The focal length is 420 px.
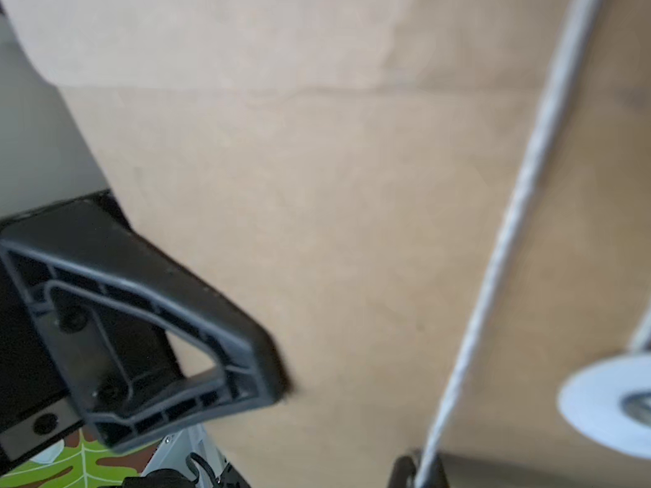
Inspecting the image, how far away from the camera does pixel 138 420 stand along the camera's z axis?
0.122 m

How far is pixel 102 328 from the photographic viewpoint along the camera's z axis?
12.3 cm

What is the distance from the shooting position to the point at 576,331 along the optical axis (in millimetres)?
46

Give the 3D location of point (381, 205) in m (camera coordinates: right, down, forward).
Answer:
(0.007, -0.005, 0.052)

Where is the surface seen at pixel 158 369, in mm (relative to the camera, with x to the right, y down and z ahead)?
(-45, 33, 131)

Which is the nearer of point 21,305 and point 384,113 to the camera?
point 384,113

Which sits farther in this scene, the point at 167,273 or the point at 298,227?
the point at 167,273

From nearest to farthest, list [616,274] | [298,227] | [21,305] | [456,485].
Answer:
[616,274] < [298,227] < [456,485] < [21,305]

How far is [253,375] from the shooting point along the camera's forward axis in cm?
8.8

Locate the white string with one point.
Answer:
(497,269)

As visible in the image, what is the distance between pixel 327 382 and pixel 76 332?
0.246ft

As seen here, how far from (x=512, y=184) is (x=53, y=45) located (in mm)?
70

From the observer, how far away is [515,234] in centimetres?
4.3

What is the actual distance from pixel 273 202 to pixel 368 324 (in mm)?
23

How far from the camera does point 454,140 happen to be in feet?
0.138

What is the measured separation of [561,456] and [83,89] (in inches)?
3.77

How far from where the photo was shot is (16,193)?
0.138 meters

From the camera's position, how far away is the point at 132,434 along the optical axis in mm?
130
